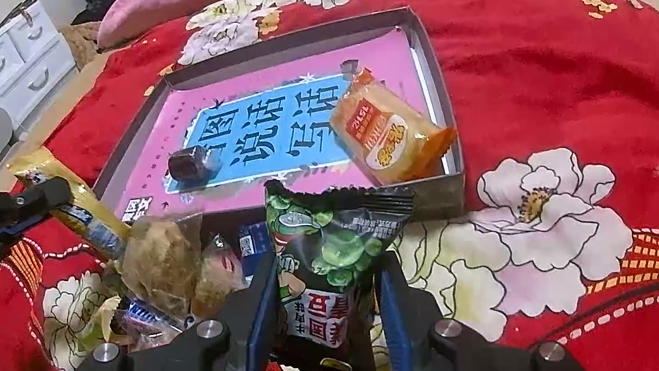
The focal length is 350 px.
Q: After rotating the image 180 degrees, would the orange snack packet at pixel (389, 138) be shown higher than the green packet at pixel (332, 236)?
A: no
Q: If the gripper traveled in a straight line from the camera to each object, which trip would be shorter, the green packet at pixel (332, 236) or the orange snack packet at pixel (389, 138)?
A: the green packet
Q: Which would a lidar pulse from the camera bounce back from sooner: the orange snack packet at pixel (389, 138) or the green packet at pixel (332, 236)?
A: the green packet
